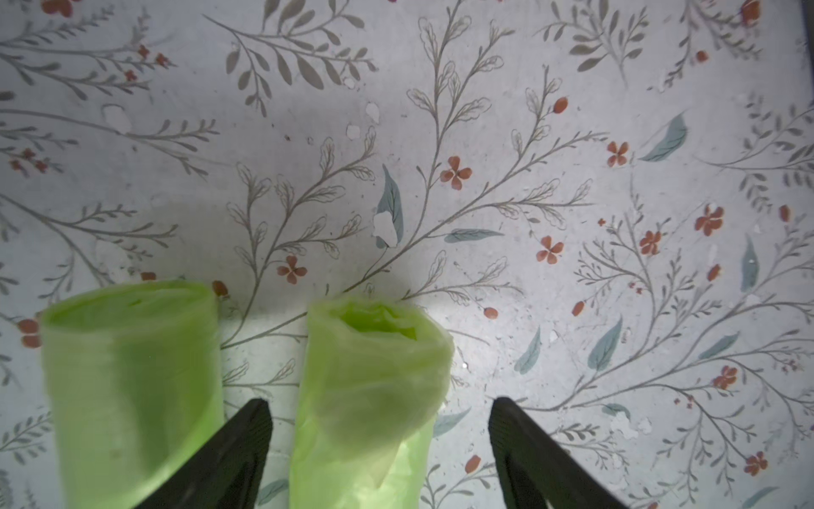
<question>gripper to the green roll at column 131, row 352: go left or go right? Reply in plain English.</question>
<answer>The answer is left.</answer>
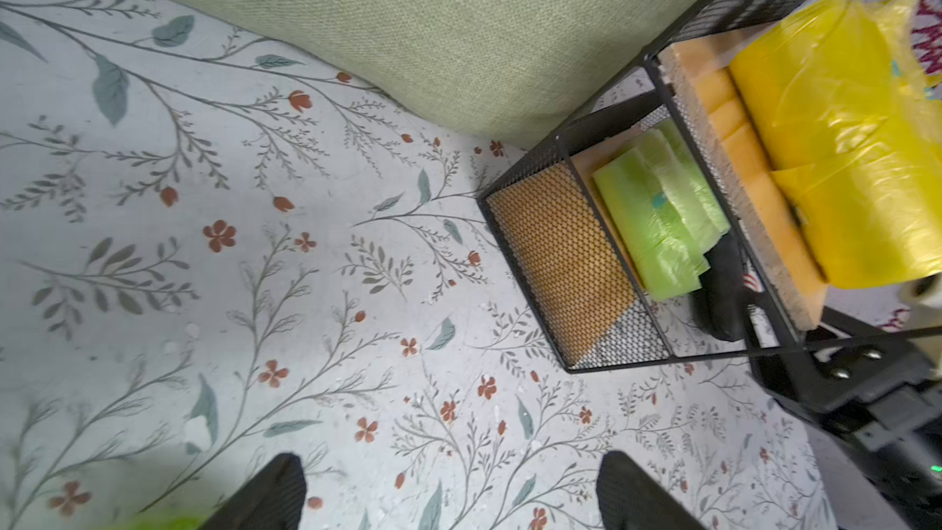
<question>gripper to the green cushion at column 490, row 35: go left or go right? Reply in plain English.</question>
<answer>The answer is right.</answer>
